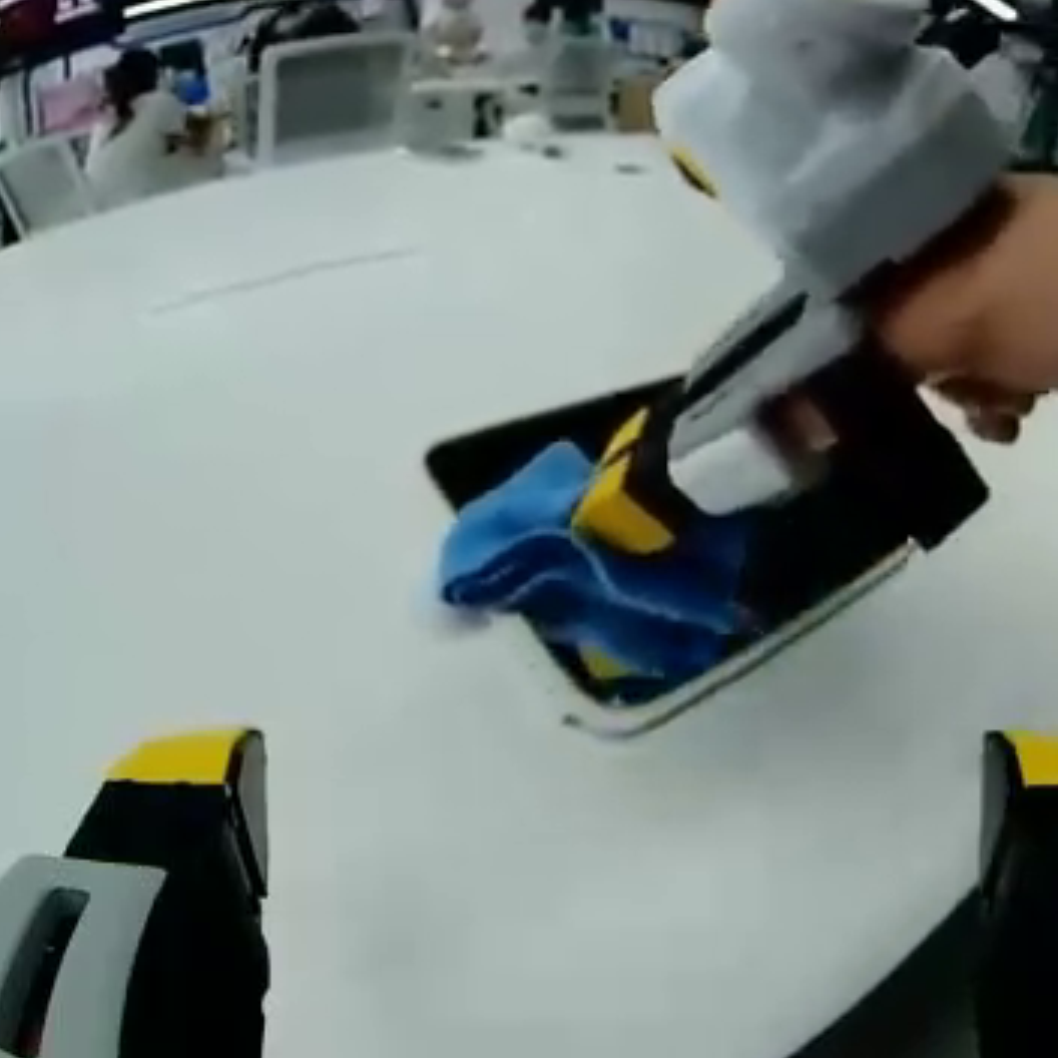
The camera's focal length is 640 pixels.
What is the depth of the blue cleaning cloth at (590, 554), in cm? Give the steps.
True size ≈ 10.4 cm
Endpoints: (467, 507), (739, 611)
Size in pixels = √((739 - 467)² + (611 - 507)²) = 291 px
Distance from the camera = focal length · true size / size in pixels = 640 · 10.4 / 291 = 22.9 cm
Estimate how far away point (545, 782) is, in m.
0.170
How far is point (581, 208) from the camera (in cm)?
67.4
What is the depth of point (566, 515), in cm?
22.3
